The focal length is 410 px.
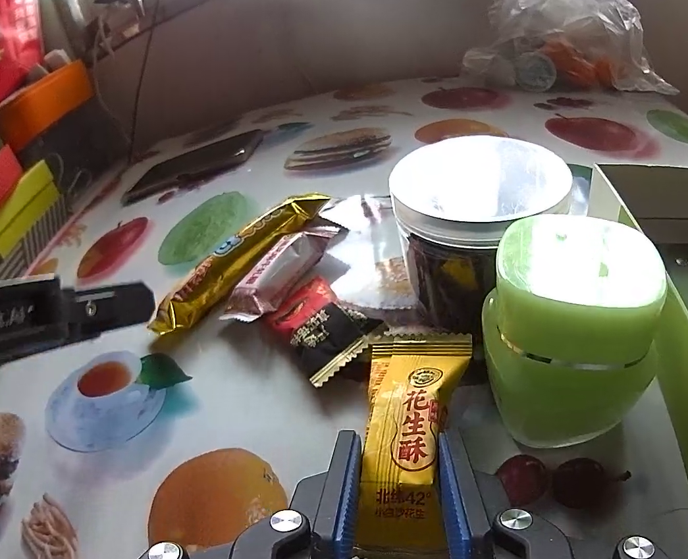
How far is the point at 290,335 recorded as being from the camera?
174mm

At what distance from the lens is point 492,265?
131 mm

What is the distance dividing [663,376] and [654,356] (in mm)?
41

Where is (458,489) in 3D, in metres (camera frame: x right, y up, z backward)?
(0.026, -0.048, -0.082)

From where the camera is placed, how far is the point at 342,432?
114 millimetres

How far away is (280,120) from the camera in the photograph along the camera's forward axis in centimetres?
46.7

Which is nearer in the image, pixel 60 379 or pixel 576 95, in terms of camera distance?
pixel 60 379

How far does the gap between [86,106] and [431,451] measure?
735mm

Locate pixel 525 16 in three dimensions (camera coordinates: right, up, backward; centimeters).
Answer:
(17.7, 29.1, -33.6)

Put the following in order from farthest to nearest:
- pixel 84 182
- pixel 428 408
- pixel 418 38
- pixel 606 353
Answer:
1. pixel 84 182
2. pixel 418 38
3. pixel 428 408
4. pixel 606 353

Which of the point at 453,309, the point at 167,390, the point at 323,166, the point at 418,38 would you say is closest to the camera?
the point at 453,309

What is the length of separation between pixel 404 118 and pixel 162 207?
0.805 ft

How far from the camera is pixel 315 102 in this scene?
0.495 m

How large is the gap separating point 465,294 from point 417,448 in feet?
0.209

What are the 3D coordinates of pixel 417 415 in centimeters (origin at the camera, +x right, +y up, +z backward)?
(2.1, -4.0, -11.2)

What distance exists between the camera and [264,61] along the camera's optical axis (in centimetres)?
53.1

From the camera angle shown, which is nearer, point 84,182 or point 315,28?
point 315,28

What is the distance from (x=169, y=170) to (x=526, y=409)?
43.7cm

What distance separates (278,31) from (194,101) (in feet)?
0.550

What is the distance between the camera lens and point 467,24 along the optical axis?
0.455 meters

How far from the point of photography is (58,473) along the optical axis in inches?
6.38

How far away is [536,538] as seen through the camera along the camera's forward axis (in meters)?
0.061

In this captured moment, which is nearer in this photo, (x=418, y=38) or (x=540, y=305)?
(x=540, y=305)
